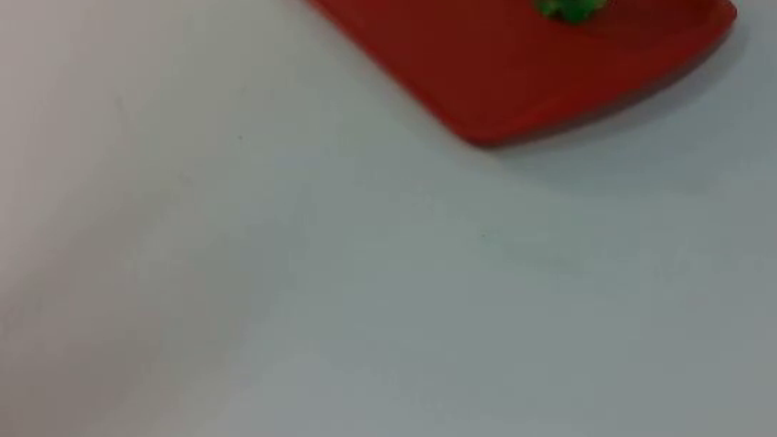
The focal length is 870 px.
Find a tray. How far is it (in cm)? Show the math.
Position in the image: (449, 23)
Endpoints: (339, 25), (729, 25)
Size in pixels = 729 - 339 = 390 px
Physical size ≈ 29.0 cm
Distance = focal length · physical size / size in pixels = 870 · 29.0 / 390 = 64.7 cm
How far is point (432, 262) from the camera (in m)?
0.519
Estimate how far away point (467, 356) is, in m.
0.473
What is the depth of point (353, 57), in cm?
65.7
